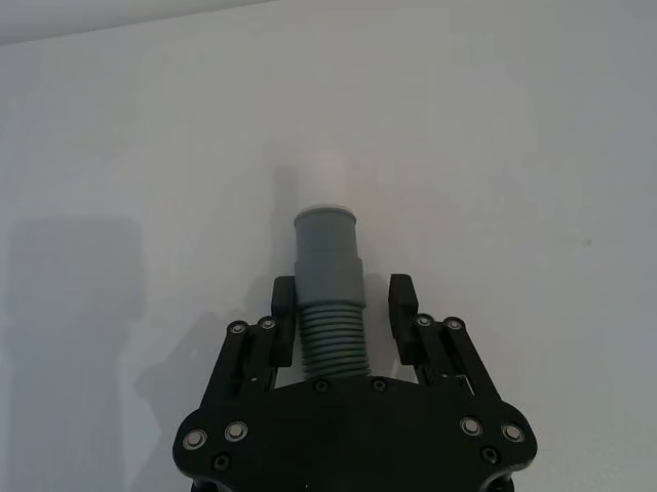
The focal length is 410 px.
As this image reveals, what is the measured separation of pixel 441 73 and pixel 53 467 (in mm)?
257

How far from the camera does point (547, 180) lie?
0.614 feet

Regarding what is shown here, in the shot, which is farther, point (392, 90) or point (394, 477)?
point (392, 90)

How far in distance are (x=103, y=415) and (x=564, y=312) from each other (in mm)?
204

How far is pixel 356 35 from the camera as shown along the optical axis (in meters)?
0.221

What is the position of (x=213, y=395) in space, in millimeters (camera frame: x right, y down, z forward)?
(-35, 45, 122)

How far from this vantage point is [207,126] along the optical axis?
0.701 feet

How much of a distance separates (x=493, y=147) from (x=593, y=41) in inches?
3.53

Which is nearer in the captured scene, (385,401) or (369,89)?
(385,401)

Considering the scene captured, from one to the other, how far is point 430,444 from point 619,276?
5.17 inches

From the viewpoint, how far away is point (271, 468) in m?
0.091

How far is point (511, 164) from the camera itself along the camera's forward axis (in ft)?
0.624

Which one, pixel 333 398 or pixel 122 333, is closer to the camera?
pixel 333 398

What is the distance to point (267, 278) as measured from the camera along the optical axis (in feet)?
0.635

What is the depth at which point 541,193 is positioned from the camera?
7.30 inches

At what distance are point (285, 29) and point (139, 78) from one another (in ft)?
0.287

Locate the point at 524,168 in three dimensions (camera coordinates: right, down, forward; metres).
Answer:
(0.093, -0.037, 0.190)

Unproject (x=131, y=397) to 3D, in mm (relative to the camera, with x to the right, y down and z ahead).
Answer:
(-87, 66, 178)

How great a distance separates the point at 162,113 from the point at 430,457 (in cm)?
20.8

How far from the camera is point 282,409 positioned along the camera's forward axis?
4.17 inches

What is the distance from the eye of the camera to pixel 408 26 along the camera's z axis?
0.220 meters
